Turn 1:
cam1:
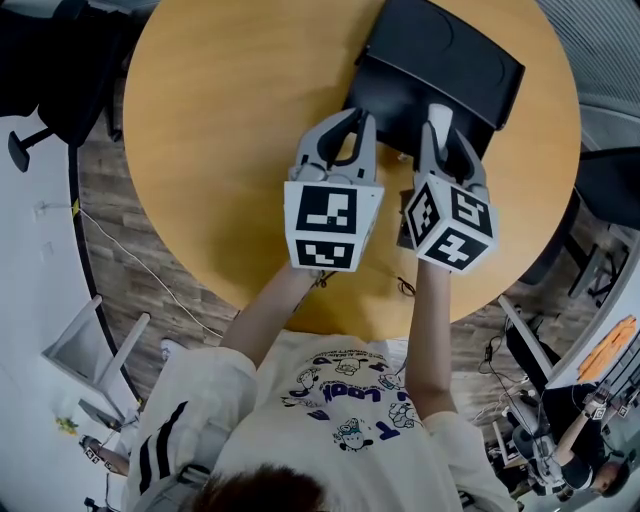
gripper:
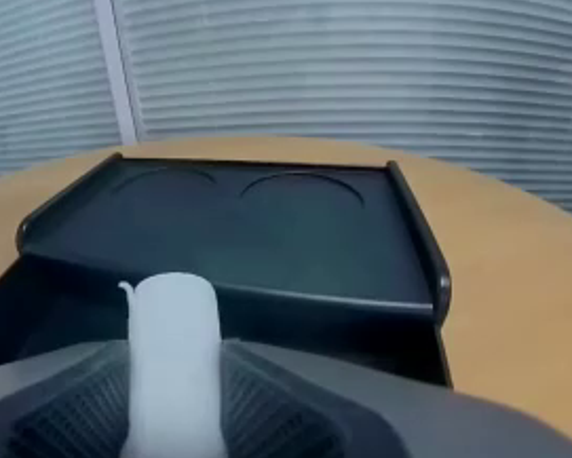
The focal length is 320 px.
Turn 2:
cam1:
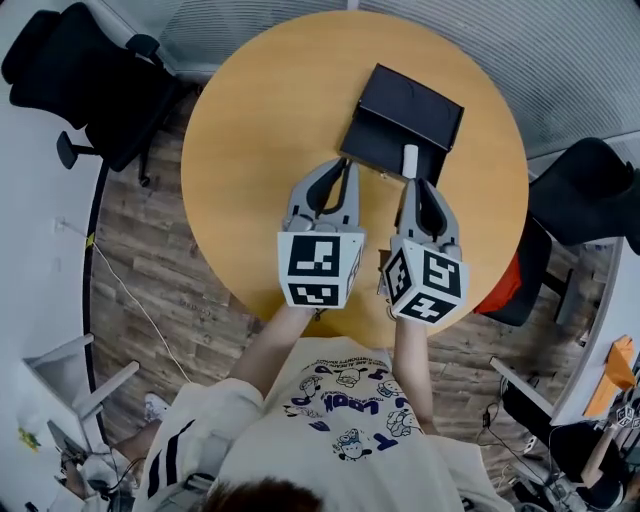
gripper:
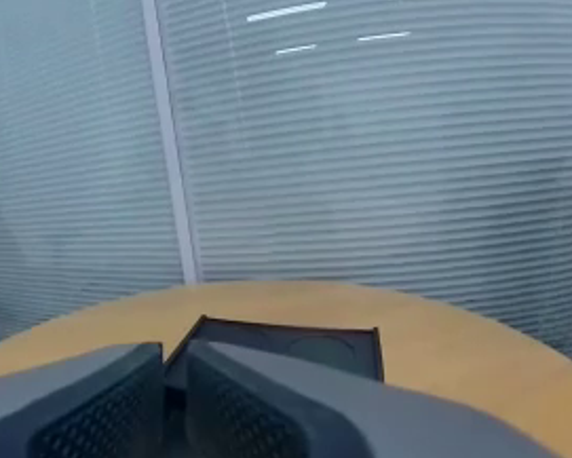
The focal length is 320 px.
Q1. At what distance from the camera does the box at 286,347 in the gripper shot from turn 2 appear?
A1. 398 millimeters

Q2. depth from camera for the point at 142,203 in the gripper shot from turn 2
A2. 712 millimeters

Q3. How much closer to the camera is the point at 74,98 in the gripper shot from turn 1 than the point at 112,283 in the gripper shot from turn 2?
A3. 301 millimeters

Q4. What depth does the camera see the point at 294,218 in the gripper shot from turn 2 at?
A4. 716 millimeters

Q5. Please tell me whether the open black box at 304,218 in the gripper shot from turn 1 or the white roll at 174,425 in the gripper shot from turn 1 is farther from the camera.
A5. the open black box

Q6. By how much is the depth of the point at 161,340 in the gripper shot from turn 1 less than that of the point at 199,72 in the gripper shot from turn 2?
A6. 522 millimeters

